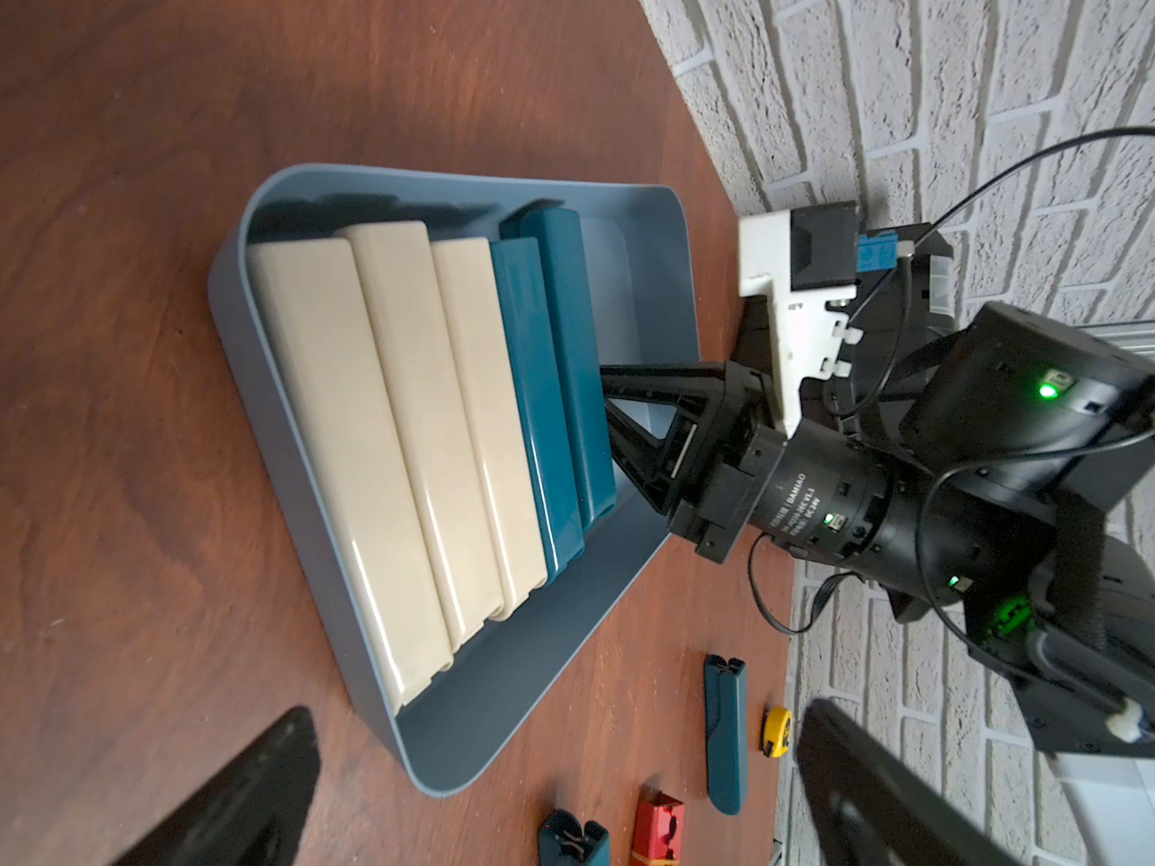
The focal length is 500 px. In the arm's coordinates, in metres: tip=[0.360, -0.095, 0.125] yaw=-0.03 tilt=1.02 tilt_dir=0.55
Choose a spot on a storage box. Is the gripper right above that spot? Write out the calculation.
Storage box: pixel (450, 732)
Where the gripper would land: (337, 627)
Offset right in the picture ≈ 0.050 m
Offset up in the picture ≈ -0.051 m
Picture right, in the arm's axes = (cos(yaw), sin(yaw)) = (cos(-0.03), sin(-0.03)) = (1.000, -0.030)
Picture up, in the arm's axes = (-sin(yaw), cos(yaw)) = (0.030, 1.000)
Move = offset right × picture right + offset up × picture up = 0.050 × (1.000, -0.030) + (-0.051) × (0.030, 1.000) = (0.048, -0.052) m
Target = tip + move = (0.360, -0.095) + (0.048, -0.052) = (0.408, -0.147) m
Distance to move = √(0.048² + (-0.052)²) = 0.071 m
Lined up (within 0.02 m)? 0.071 ≥ 0.02, so no
